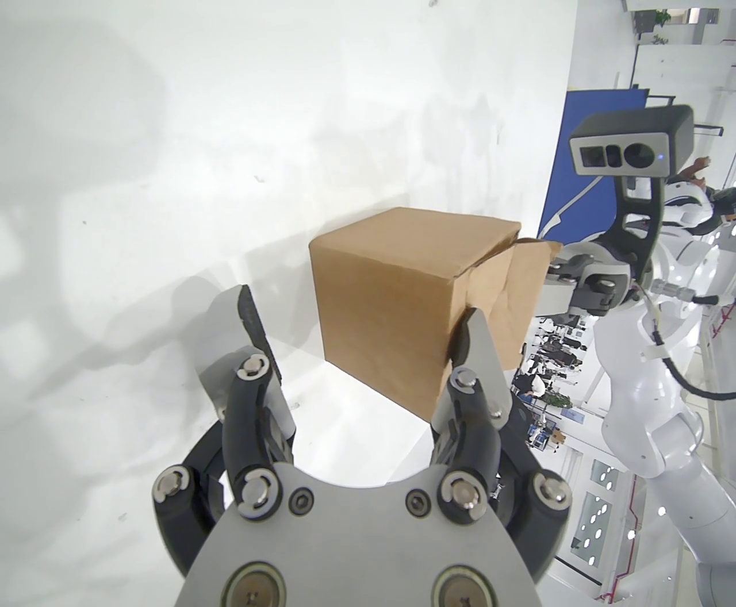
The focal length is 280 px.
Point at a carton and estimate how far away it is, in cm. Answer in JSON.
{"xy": [392, 311], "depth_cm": 12.3}
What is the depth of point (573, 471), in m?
5.528
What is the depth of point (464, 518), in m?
0.055
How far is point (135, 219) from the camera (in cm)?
8.6
